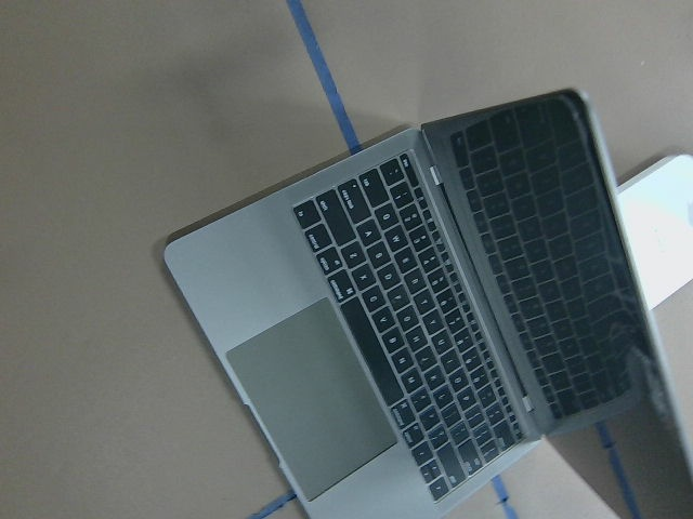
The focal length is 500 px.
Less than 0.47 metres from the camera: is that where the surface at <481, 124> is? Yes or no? yes
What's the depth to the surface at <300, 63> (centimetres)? about 36.0 centimetres
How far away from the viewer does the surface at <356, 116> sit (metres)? about 0.379 metres
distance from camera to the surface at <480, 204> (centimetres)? about 34.6 centimetres
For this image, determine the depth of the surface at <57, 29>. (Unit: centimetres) about 30.7 centimetres
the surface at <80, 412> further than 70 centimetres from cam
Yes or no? no
